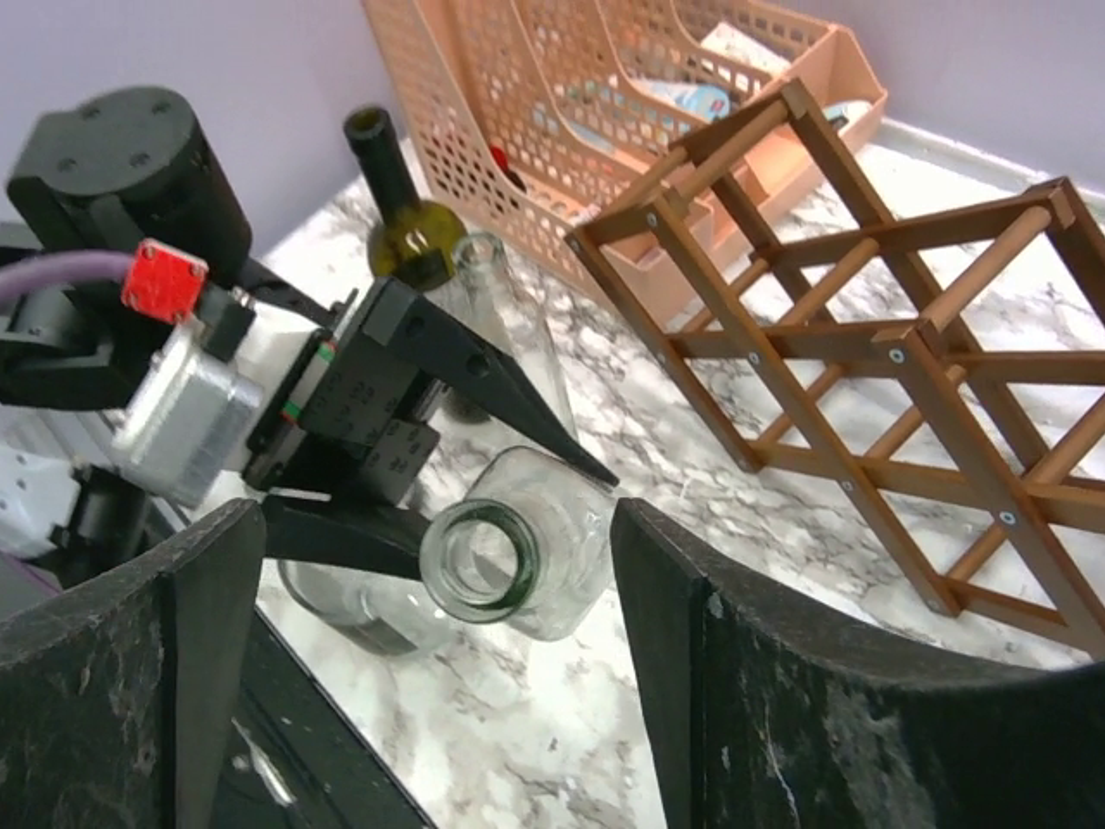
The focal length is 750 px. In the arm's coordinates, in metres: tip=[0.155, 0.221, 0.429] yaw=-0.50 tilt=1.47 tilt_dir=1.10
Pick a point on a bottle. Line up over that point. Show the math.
Bottle: pixel (515, 544)
Going straight down, the gripper lands at: (617, 795)
Error right in the picture ≈ -0.001 m
Error up in the picture ≈ 0.031 m
Picture right, in the arm's axes = (cos(yaw), sin(yaw)) = (cos(-0.50), sin(-0.50)) = (0.878, -0.479)
Picture up, in the arm's axes = (-sin(yaw), cos(yaw)) = (0.479, 0.878)
Move = error right · picture right + error up · picture up = -0.001 · (0.878, -0.479) + 0.031 · (0.479, 0.878) = (0.014, 0.028) m
New position = tip + move = (0.155, 0.221) + (0.014, 0.028) = (0.169, 0.249) m
Length of the move = √(0.014² + 0.028²) = 0.031 m
Lined up already (within 0.02 m)? 0.031 ≥ 0.02, so no
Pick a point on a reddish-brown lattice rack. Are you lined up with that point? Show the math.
Reddish-brown lattice rack: pixel (922, 349)
Going straight down, the gripper lands at: (617, 795)
Error right in the picture ≈ 0.177 m
Error up in the picture ≈ 0.151 m
Picture right, in the arm's axes = (cos(yaw), sin(yaw)) = (cos(-0.50), sin(-0.50)) = (0.878, -0.479)
Picture up, in the arm's axes = (-sin(yaw), cos(yaw)) = (0.479, 0.878)
Move = error right · picture right + error up · picture up = 0.177 · (0.878, -0.479) + 0.151 · (0.479, 0.878) = (0.228, 0.048) m
New position = tip + move = (0.155, 0.221) + (0.228, 0.048) = (0.383, 0.269) m
Length of the move = √(0.228² + 0.048²) = 0.233 m
Lined up (within 0.02 m)? 0.233 ≥ 0.02, so no
